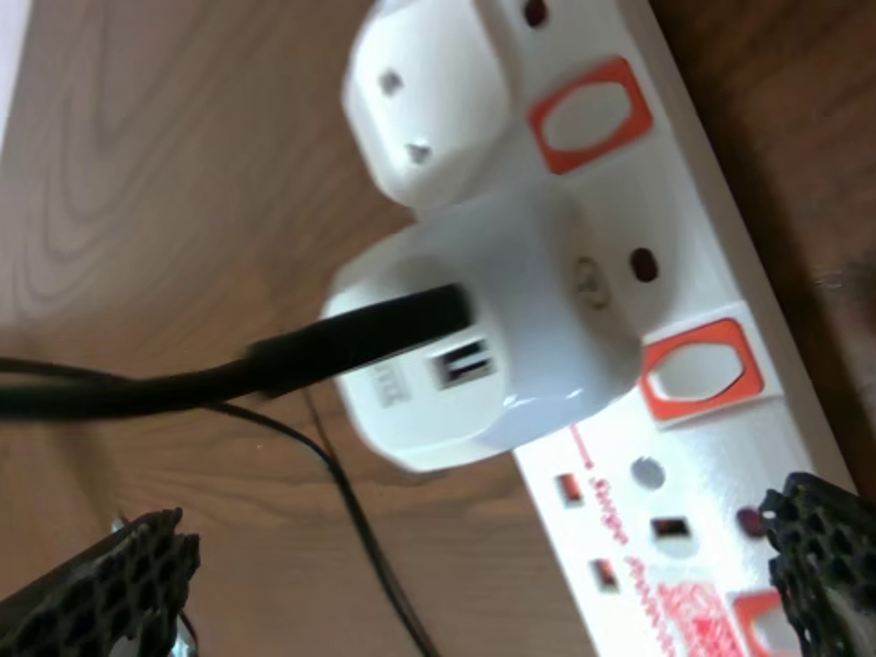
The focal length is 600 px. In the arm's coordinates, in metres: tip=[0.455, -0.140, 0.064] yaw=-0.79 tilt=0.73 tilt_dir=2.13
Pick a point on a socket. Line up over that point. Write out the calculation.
Socket: at (736, 477)
Where the gripper would land: (602, 438)
Error right in the picture ~ 0.026 m
Error up in the picture ~ -0.001 m
Picture right, in the arm's axes = (cos(yaw), sin(yaw)) = (cos(-0.79), sin(-0.79)) = (0.704, -0.710)
Picture up, in the arm's axes = (-sin(yaw), cos(yaw)) = (0.710, 0.704)
Move = error right * picture right + error up * picture up = 0.026 * (0.704, -0.710) + (-0.001) * (0.710, 0.704) = (0.018, -0.019) m
New position = tip + move = (0.455, -0.140) + (0.018, -0.019) = (0.473, -0.159) m
Distance to move = sqrt(0.018**2 + (-0.019)**2) = 0.026 m
Already lined up (within 0.02 m)? 0.026 >= 0.02, so no
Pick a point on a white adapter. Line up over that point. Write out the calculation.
White adapter: at (462, 347)
Where the gripper would land: (602, 438)
Error right in the picture ~ -0.012 m
Error up in the picture ~ 0.026 m
Picture right, in the arm's axes = (cos(yaw), sin(yaw)) = (cos(-0.79), sin(-0.79)) = (0.704, -0.710)
Picture up, in the arm's axes = (-sin(yaw), cos(yaw)) = (0.710, 0.704)
Move = error right * picture right + error up * picture up = -0.012 * (0.704, -0.710) + 0.026 * (0.710, 0.704) = (0.010, 0.027) m
New position = tip + move = (0.455, -0.140) + (0.010, 0.027) = (0.465, -0.113) m
Distance to move = sqrt(0.010**2 + 0.027**2) = 0.029 m
Already lined up (within 0.02 m)? 0.029 >= 0.02, so no
